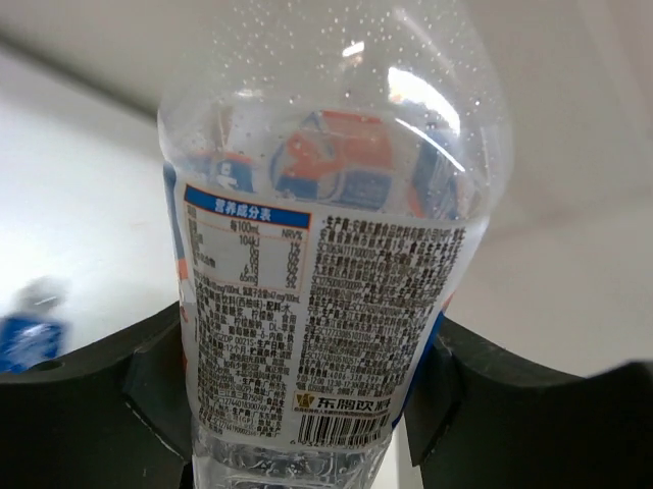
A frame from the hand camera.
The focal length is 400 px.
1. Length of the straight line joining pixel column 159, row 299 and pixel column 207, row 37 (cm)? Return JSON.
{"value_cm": 34.5}
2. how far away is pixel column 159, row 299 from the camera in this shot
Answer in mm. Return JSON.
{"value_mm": 560}
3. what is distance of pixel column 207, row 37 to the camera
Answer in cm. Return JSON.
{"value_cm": 46.4}
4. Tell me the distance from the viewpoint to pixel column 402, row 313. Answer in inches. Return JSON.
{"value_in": 3.3}
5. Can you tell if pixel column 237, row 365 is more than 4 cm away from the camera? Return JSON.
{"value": true}
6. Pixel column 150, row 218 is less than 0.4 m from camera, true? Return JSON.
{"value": false}
